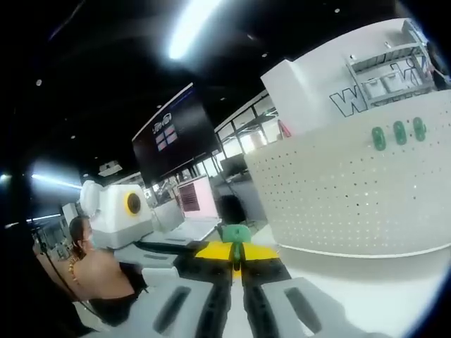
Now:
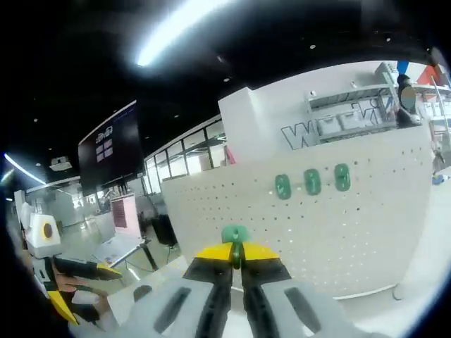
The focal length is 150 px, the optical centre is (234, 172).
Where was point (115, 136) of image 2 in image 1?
[176, 121]
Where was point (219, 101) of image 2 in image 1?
[262, 77]
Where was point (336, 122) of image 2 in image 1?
[381, 84]
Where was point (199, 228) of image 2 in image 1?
[294, 193]
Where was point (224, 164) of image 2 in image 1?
[281, 137]
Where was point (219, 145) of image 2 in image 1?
[271, 120]
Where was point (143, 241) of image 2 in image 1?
[220, 220]
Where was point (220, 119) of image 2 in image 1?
[266, 94]
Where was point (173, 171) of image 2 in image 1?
[227, 153]
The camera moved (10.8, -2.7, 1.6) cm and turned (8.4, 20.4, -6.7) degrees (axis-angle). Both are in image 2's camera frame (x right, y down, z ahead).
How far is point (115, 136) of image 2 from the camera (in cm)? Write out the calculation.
Same point in image 1: (176, 121)
Lens distortion: too large to triangulate
Depth ≈ 52.3 cm
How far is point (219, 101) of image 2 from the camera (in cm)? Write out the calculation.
Same point in image 1: (262, 77)
Lens distortion: too large to triangulate
Depth ≈ 293.1 cm
